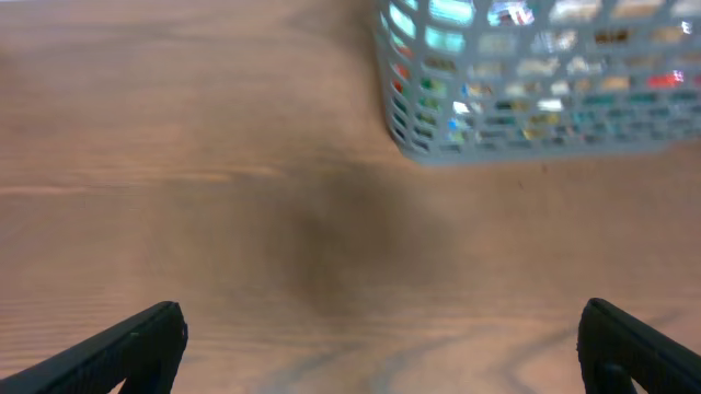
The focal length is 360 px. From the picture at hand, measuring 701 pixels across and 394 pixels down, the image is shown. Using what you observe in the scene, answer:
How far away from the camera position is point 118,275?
0.35m

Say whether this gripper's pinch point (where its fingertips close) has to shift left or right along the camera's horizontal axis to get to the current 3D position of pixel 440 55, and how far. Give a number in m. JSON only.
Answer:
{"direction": "right", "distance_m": 0.059}

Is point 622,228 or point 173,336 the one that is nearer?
point 173,336

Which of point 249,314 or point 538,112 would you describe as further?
point 249,314

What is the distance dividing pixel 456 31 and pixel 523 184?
9.30 inches

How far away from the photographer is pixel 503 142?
1.156ft

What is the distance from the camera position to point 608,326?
0.07m

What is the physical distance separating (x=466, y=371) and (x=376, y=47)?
0.41 m

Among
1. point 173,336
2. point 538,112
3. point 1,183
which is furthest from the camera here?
point 1,183

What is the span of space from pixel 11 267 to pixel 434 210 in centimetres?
43.4

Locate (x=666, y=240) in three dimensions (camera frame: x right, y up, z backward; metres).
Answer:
(0.324, -0.044, -0.363)

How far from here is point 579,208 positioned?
380 mm

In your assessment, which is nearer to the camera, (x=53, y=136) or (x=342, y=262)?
(x=342, y=262)

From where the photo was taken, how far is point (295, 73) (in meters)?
0.47

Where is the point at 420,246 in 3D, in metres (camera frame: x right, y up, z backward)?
(0.069, -0.050, -0.362)

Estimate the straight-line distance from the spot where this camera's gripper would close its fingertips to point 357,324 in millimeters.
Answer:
249

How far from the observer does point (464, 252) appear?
1.178ft

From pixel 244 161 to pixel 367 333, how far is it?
231mm

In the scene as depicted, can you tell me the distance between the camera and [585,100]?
0.29m

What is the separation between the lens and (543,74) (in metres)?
0.26

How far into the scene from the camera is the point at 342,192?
390 mm

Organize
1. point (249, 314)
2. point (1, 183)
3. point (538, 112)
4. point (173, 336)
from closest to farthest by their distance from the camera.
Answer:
point (173, 336)
point (538, 112)
point (249, 314)
point (1, 183)

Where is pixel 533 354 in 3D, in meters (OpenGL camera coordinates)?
(0.163, -0.140, -0.316)

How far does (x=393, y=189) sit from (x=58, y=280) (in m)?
0.35

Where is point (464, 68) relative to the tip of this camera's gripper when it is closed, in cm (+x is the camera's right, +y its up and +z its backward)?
(7.8, 12.3, -14.8)

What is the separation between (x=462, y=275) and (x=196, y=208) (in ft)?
0.94

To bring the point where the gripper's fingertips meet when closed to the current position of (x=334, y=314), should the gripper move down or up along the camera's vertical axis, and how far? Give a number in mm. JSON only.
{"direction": "down", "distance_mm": 76}
